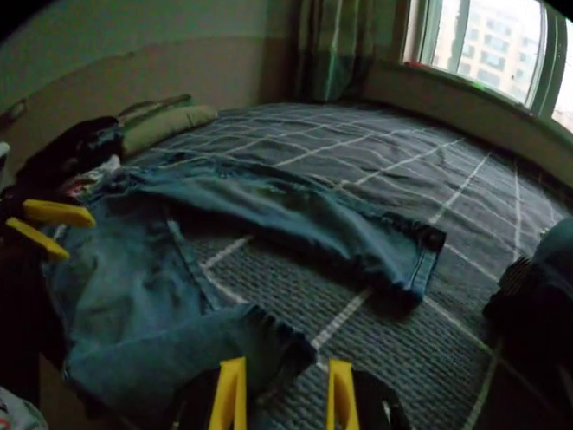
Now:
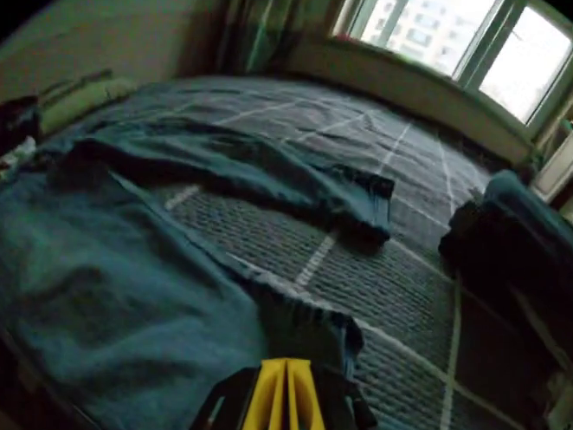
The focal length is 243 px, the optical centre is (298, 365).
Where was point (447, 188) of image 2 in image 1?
[515, 233]
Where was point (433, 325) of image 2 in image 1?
[448, 400]
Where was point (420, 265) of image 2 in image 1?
[454, 330]
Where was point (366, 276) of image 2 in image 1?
[385, 343]
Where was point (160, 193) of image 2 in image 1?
[213, 242]
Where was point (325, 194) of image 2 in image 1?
[361, 251]
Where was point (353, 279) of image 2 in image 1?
[370, 345]
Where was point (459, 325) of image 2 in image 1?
[481, 402]
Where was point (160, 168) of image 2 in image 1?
[217, 216]
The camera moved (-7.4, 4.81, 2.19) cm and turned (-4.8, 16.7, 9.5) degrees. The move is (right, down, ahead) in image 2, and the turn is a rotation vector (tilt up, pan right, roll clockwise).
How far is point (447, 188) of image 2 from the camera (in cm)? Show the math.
Same point in image 1: (515, 233)
Lens distortion: too large to triangulate
Estimated depth ≈ 54.7 cm
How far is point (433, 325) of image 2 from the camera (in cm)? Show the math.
Same point in image 1: (448, 400)
Lens distortion: too large to triangulate
Estimated depth ≈ 29.2 cm
